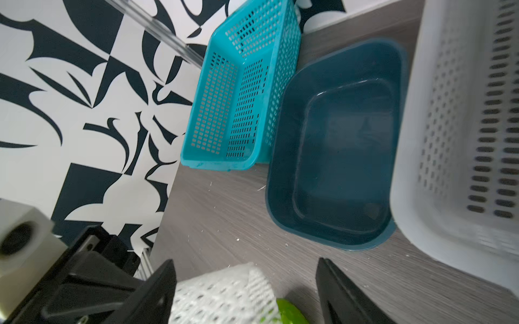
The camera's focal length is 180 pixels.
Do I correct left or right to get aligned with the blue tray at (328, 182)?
I'm going with right.
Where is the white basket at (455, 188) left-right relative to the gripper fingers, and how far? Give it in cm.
Maybe 21.0 cm to the right.
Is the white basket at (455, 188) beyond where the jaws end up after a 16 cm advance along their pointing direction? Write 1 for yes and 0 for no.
0
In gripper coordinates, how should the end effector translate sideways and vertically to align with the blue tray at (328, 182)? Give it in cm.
Shift 12.3 cm to the right and 6.6 cm down.
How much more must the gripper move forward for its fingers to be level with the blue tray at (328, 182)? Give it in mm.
That'd be 183 mm.
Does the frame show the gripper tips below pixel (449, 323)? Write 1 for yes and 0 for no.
0.
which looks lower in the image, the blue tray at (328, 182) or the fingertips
In the image, the fingertips appear lower than the blue tray at (328, 182).
